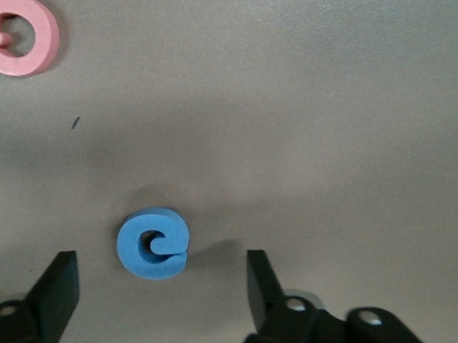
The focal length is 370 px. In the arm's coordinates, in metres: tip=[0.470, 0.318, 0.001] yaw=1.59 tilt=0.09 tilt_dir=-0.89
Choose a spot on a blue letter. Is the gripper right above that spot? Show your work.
Blue letter: pixel (153, 243)
Where the gripper would land: (161, 264)
Gap right in the image ≈ -0.003 m
Gap up in the image ≈ 0.010 m
Image right, in the arm's axes = (cos(yaw), sin(yaw)) = (cos(1.59), sin(1.59)) = (-0.019, 1.000)
Image up, in the arm's axes = (-sin(yaw), cos(yaw)) = (-1.000, -0.019)
Move = gap right * image right + gap up * image up = -0.003 * (-0.019, 1.000) + 0.010 * (-1.000, -0.019) = (-0.010, -0.003) m
New position = tip + move = (0.470, 0.318) + (-0.010, -0.003) = (0.460, 0.315) m
Distance to move = sqrt((-0.010)^2 + (-0.003)^2) = 0.010 m
Lined up (within 0.02 m)? 0.010 < 0.02, so yes
